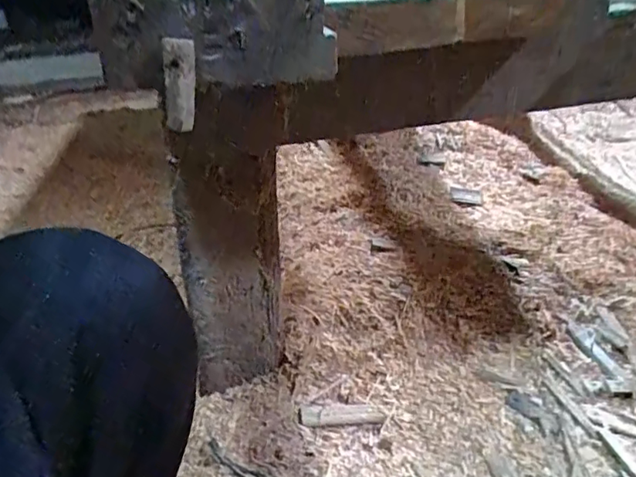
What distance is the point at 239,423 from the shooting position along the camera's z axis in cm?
68.4

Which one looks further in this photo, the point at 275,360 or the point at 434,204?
the point at 434,204

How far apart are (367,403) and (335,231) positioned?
1.131 ft

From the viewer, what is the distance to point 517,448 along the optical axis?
2.161 feet

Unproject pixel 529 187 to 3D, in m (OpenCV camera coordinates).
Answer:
(0.447, -0.109, 1.161)

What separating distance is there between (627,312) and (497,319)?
0.20 m

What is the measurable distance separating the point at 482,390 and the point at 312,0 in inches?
22.39

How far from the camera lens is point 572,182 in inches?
46.25

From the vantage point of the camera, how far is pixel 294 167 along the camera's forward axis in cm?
126.0

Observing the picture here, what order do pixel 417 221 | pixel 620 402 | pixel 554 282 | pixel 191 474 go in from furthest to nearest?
pixel 417 221
pixel 554 282
pixel 620 402
pixel 191 474

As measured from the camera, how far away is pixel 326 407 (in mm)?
680

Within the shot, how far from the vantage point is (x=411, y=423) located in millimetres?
679

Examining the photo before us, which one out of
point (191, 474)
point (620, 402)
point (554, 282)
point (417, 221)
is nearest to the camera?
point (191, 474)

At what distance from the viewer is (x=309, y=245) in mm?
951

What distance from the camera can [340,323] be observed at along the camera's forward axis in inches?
29.32

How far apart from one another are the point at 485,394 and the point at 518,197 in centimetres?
53.7

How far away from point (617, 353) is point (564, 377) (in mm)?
90

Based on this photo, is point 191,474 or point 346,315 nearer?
point 191,474

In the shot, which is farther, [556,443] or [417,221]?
[417,221]

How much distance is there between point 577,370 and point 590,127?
1.57m

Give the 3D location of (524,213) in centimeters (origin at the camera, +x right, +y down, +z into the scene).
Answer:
(40.4, -4.9, 107.3)

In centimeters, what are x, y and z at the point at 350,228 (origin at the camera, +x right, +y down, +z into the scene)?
(5.5, -1.8, 94.6)

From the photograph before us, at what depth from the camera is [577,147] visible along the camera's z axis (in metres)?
1.76
